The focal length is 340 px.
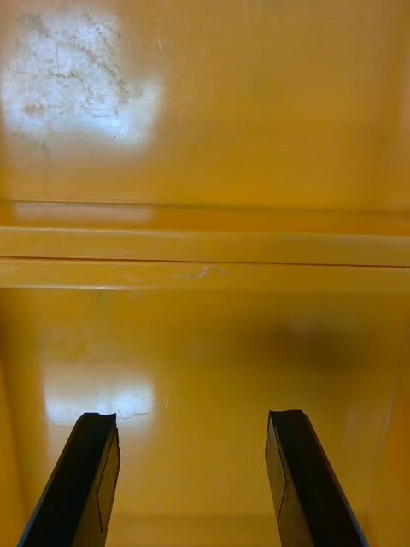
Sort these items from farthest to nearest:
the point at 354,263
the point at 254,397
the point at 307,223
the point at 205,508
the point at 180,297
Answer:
1. the point at 205,508
2. the point at 254,397
3. the point at 180,297
4. the point at 307,223
5. the point at 354,263

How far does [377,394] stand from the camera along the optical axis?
0.260m

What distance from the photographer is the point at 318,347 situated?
24.8 centimetres

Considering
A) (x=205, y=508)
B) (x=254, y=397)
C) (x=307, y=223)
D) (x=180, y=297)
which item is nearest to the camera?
(x=307, y=223)

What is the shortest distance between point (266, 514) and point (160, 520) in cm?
9.3

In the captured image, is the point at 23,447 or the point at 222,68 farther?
the point at 23,447

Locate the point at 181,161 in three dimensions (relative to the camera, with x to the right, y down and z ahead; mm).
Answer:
(-10, -65, 210)

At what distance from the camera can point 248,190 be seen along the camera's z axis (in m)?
0.215

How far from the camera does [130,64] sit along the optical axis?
0.639ft

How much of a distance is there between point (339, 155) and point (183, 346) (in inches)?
6.57

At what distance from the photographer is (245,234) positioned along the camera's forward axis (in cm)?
15.9

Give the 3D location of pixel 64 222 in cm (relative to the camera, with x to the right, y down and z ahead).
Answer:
(-6.7, -2.2, 17.0)

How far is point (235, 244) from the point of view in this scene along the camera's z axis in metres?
0.160

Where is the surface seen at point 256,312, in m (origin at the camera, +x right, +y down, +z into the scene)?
(0.043, 0.033, 0.239)

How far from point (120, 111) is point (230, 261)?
0.117 meters

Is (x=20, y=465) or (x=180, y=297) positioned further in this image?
(x=20, y=465)

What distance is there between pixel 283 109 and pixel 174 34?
7.6 cm

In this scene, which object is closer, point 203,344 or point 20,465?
point 203,344

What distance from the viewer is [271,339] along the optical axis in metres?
0.245

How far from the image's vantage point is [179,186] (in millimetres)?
214

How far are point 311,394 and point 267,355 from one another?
5.0cm

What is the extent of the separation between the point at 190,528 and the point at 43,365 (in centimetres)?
19.9

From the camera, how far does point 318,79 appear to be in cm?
19.9
